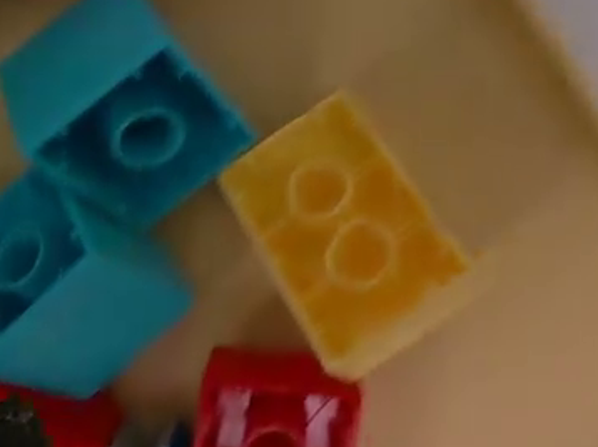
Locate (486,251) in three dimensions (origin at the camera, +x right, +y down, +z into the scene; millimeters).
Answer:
(43, 6, 148)

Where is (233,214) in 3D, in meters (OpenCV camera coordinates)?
(-0.015, -0.002, 0.148)

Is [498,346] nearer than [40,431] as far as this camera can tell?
No

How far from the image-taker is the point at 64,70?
120 mm

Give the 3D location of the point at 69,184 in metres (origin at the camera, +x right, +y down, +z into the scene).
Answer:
(-0.041, -0.007, 0.122)

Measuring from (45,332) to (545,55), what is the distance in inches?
4.60

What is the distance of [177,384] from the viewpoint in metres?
0.155

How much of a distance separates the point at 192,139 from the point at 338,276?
1.62 inches

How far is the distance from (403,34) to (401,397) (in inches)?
3.32

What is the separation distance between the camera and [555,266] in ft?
0.486

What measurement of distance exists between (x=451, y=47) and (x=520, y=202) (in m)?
0.039

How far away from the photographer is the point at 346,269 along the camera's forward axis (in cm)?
12.4

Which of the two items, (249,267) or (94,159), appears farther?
(249,267)

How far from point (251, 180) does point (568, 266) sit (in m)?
0.076

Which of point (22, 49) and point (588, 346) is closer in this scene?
point (22, 49)

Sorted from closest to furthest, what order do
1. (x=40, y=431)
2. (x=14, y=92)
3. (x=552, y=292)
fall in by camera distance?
(x=40, y=431), (x=14, y=92), (x=552, y=292)

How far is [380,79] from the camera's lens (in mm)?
142

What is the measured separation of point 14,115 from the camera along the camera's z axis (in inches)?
4.70

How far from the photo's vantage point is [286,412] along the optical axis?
134 mm

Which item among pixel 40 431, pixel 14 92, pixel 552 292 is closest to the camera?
pixel 40 431

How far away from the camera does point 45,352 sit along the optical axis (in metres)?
0.126

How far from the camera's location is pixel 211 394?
0.135m
